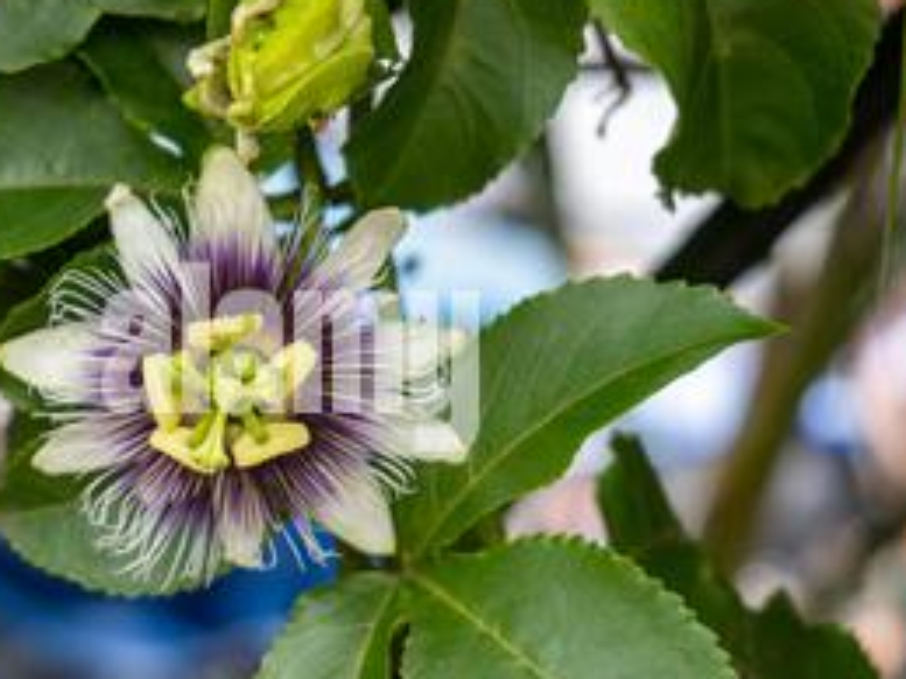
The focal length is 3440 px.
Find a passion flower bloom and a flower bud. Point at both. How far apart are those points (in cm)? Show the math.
Passion flower bloom: at (236, 383), depth ≈ 50.8 cm
Flower bud: at (288, 54), depth ≈ 49.4 cm
Difference across the image ≈ 4.8 cm
Depth difference = 50.8 − 49.4 = 1.4 cm
Total distance = √(difference across the image² + depth difference²) = √(4.8² + 1.4²) = 5.0 cm
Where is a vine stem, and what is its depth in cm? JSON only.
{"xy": [900, 127], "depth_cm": 50.7}
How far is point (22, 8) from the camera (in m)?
0.522
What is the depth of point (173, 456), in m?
0.514
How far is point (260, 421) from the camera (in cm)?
51.2
